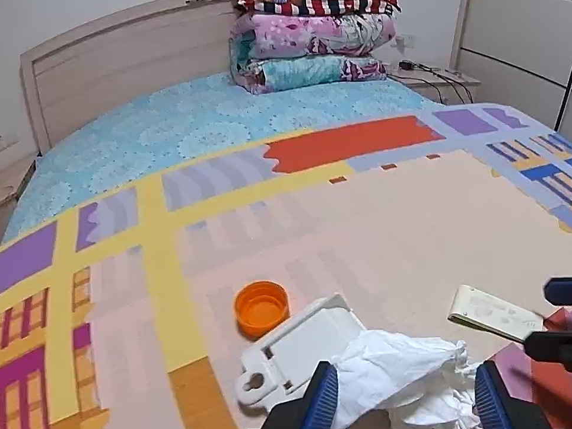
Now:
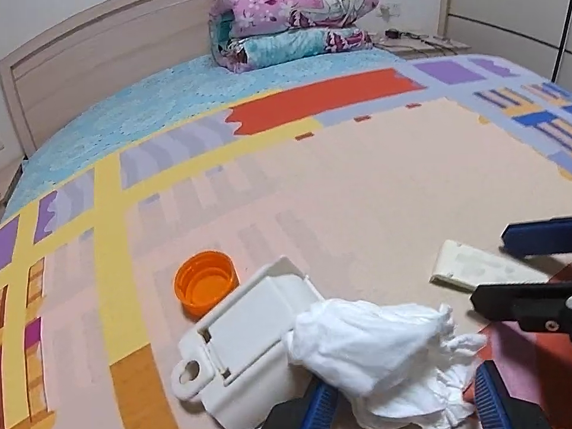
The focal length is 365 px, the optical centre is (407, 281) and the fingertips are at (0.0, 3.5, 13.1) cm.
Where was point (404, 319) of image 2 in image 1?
[428, 348]
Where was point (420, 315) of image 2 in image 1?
[442, 347]
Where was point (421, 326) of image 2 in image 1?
[440, 353]
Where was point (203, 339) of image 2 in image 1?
[265, 356]
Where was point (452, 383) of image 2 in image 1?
[465, 400]
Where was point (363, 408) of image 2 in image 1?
[397, 417]
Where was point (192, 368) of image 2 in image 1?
[256, 379]
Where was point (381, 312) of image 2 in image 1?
[410, 341]
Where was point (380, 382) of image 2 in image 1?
[404, 392]
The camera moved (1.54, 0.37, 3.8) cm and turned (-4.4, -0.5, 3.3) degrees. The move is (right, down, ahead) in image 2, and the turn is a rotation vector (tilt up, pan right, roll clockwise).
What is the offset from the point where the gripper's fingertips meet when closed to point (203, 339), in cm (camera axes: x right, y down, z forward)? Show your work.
Match in image 1: (265, 356)
Lens distortion: too large to triangulate
Estimated depth: about 12.0 cm
Right of the camera: about -7.6 cm
Down from the camera: about 2.2 cm
From the fingertips = (right, down, depth) - fingertips = (-7.6, 2.2, 12.0) - (0.0, 3.5, 13.1) = (-7.6, -1.3, -1.1) cm
Between the fingers? no
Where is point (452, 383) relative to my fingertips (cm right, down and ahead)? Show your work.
Match in image 1: (465, 400)
Lens distortion: too large to triangulate
Estimated depth: about 12.9 cm
Right of the camera = (x - centre x) * depth / focal length = (452 - 407) * 12.9 / 365 = 1.6 cm
Down from the camera = (y - centre y) * depth / focal length = (383 - 281) * 12.9 / 365 = 3.6 cm
From the fingertips = (right, down, depth) - fingertips = (1.6, 3.6, 12.9) - (0.0, 3.5, 13.1) = (1.6, 0.1, -0.2) cm
Between the fingers? yes
